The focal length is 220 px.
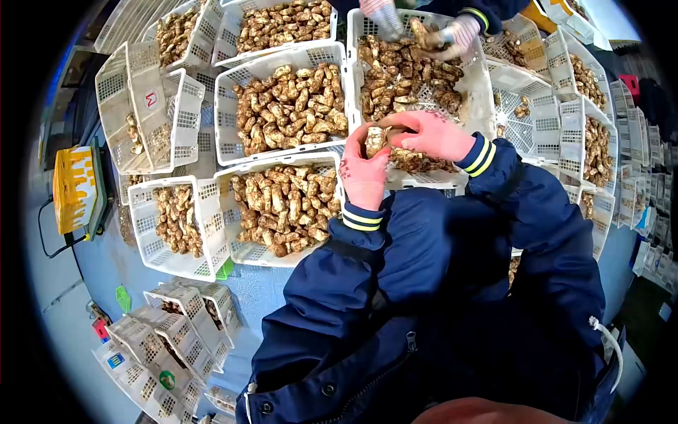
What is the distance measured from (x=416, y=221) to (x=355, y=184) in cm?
12.7

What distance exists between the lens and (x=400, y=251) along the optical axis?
0.380 m

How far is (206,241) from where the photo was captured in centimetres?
54.6

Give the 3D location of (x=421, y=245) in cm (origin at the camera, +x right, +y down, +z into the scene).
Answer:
(11.6, 5.8, 36.5)

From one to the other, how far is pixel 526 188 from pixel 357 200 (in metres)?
0.250

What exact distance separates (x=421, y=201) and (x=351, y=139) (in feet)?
0.525

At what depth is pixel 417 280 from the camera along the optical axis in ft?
1.205

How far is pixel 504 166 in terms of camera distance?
0.774ft

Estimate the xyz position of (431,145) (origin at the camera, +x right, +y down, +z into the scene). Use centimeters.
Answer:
(10.6, -9.2, 28.0)

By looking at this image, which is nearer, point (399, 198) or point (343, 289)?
point (343, 289)

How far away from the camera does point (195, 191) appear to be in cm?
50.0

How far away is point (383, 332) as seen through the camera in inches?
8.73

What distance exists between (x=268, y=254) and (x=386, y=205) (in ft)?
1.736

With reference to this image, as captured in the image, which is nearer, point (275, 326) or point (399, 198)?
point (275, 326)

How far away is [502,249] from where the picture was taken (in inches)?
12.59

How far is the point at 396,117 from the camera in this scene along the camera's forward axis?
302 millimetres

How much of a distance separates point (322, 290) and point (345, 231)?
0.304 feet

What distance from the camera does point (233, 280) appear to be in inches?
35.23

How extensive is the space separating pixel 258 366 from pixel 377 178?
12.65 inches

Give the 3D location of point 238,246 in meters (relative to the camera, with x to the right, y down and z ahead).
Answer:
(-0.450, 0.132, 0.747)
